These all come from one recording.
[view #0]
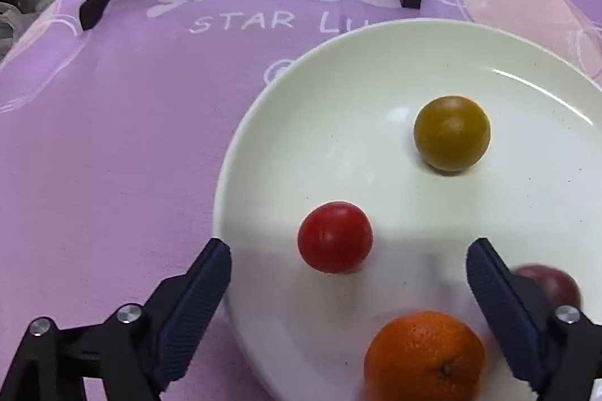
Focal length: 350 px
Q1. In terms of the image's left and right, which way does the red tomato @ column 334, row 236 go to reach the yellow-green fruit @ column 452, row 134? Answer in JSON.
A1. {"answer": "right"}

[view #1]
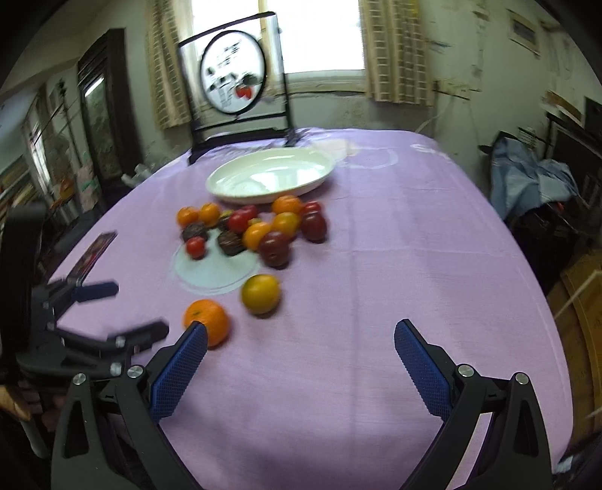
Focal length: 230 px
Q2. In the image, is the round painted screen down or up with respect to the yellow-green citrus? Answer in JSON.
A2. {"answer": "up"}

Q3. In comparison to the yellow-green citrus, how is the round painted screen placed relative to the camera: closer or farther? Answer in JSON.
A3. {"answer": "farther"}

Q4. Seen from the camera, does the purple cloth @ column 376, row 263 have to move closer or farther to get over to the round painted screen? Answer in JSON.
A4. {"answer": "farther"}

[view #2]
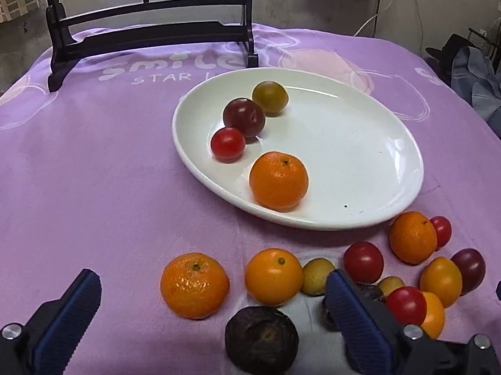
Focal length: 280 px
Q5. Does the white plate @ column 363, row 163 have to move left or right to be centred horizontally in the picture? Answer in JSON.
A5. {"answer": "left"}

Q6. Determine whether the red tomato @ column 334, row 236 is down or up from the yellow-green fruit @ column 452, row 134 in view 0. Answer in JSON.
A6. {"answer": "down"}

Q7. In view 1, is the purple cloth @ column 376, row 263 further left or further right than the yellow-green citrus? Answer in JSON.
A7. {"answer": "right"}

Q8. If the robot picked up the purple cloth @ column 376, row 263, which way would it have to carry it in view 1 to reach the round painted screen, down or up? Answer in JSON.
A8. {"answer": "up"}

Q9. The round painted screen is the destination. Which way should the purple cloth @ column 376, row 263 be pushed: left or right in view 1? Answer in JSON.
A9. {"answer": "left"}

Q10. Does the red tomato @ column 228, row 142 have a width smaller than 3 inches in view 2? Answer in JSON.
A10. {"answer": true}

